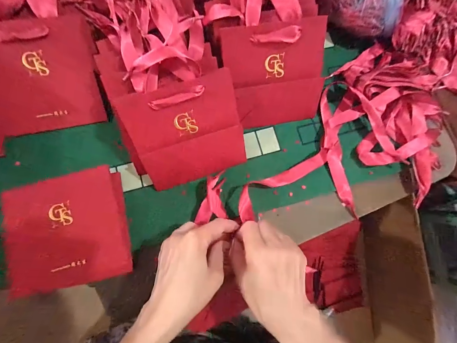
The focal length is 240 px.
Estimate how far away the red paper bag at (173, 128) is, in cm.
31.6
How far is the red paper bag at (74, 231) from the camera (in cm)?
31.4
